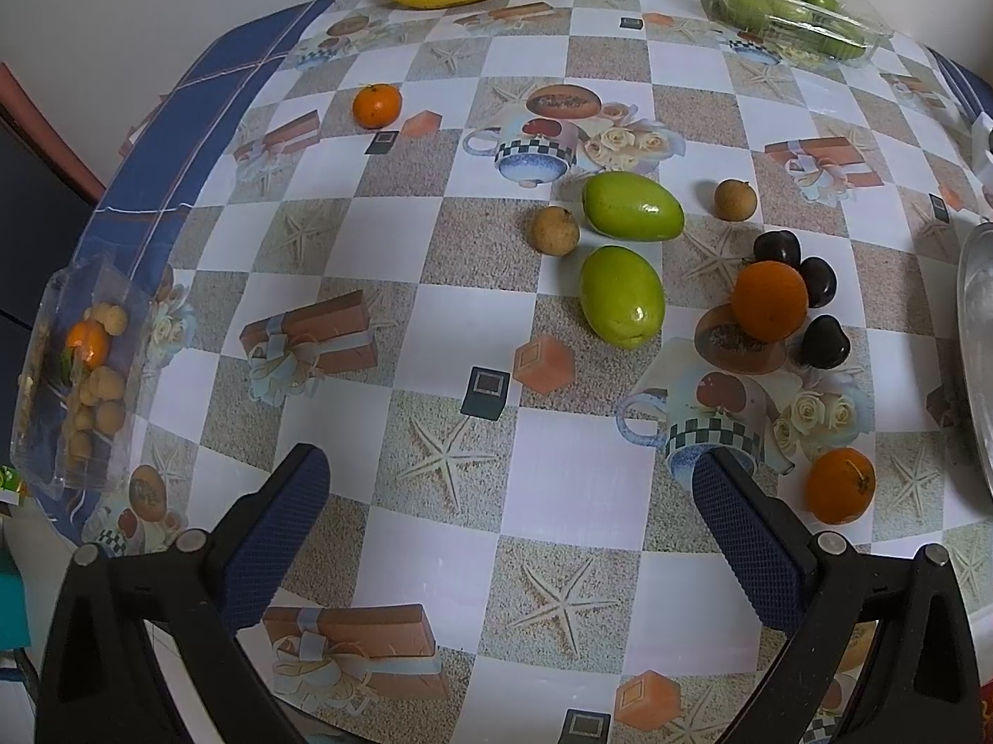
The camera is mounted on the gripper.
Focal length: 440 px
Operator: If a sideways scanning beam hits the tan round fruit at (x=553, y=227) after the orange at (x=770, y=295), is it travelling toward the right or left?
Robot: left
Operator: For the tan round fruit at (x=553, y=227) to have a larger x coordinate than the orange at (x=770, y=295), which way must the x-axis increase across the image: left or right?
Robot: left
